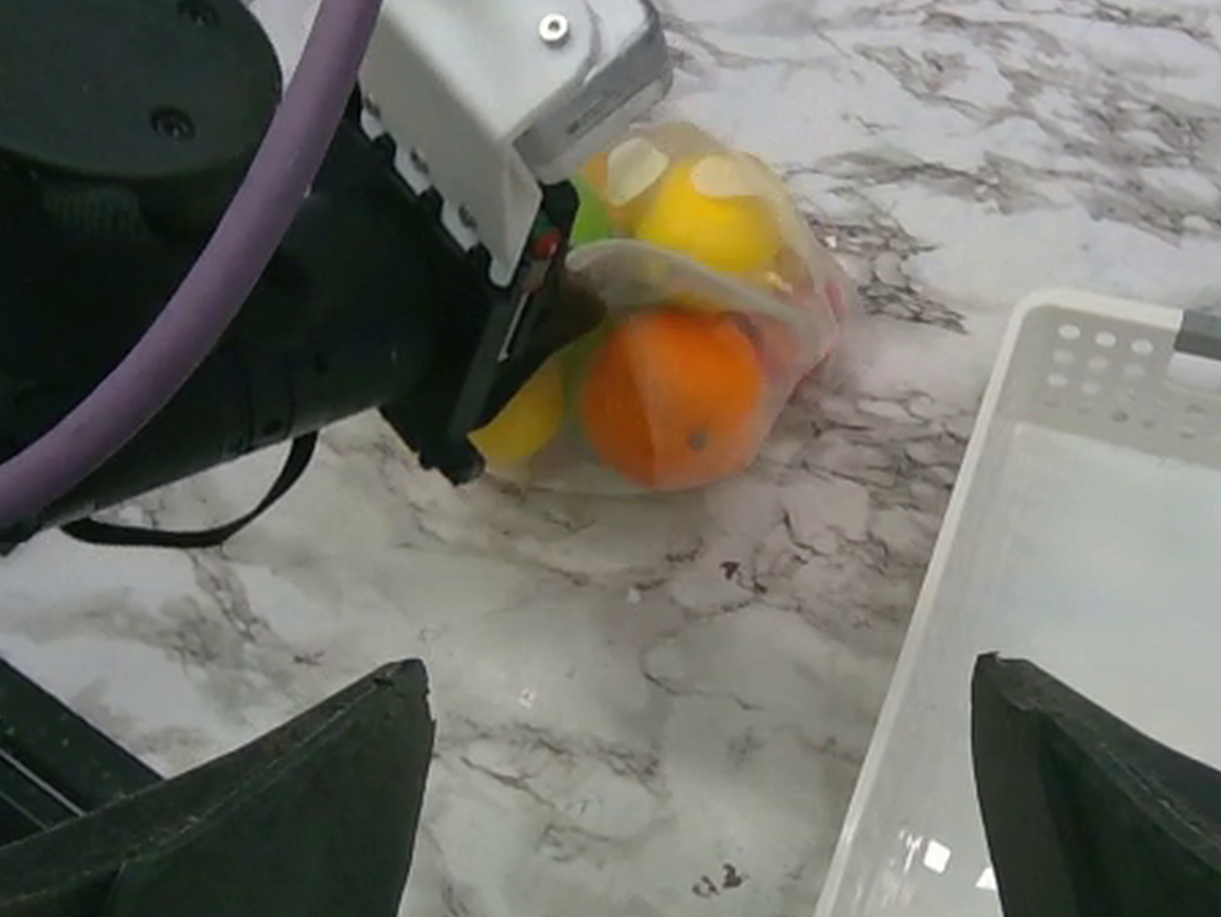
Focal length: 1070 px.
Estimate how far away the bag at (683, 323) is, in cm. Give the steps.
Real size ≈ 14.0 cm
Edges: (614, 491), (752, 157)
Size in the image = √((752 − 614)² + (491 − 157)²) = 361 px
Depth = focal length × real size / size in the image = 1070 × 14.0 / 361 = 41.5 cm
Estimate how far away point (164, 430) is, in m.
0.227
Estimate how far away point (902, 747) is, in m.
0.399
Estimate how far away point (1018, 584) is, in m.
0.463
